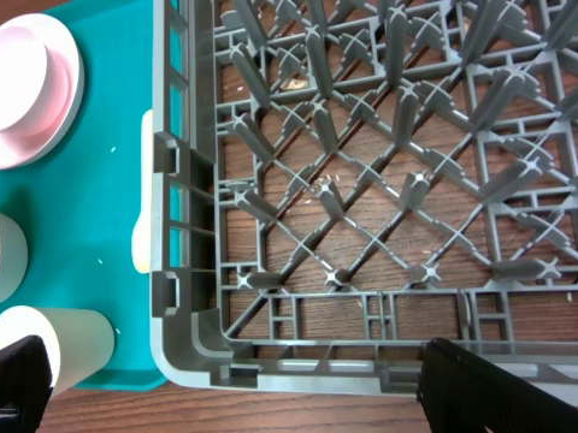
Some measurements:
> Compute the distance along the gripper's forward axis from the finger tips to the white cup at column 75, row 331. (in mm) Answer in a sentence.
Along the tool axis, the white cup at column 75, row 331 sits beyond the tool tip by 177 millimetres.
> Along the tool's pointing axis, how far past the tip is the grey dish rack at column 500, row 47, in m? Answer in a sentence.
Ignoring sideways offset, the grey dish rack at column 500, row 47 is ahead of the fingertips along the approach axis by 0.250 metres.
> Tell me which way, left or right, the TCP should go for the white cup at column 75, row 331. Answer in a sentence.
The lateral correction needed for the white cup at column 75, row 331 is to the left.
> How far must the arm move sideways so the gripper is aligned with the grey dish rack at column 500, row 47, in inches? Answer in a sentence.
The arm's lateral step to align the jaws with the grey dish rack at column 500, row 47 is 7.9 inches to the right.
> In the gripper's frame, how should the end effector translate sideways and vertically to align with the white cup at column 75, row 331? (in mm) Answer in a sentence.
Move the gripper 131 millimetres to the left and 148 millimetres down.
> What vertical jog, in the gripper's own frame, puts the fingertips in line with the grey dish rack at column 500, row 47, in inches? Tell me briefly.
Shift 2.5 inches up.
